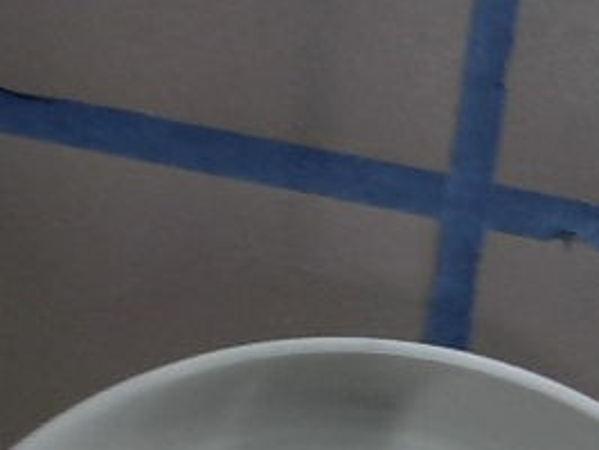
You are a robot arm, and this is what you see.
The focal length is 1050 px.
* **depth at the spot at pixel 215,419:** 23.1cm
* **range to the spot at pixel 221,435:** 23.2cm
* **the spot at pixel 124,365 camera distance:** 23.6cm
* **camera depth of the spot at pixel 170,309:** 23.9cm
* **the spot at pixel 192,149 camera distance:** 24.4cm
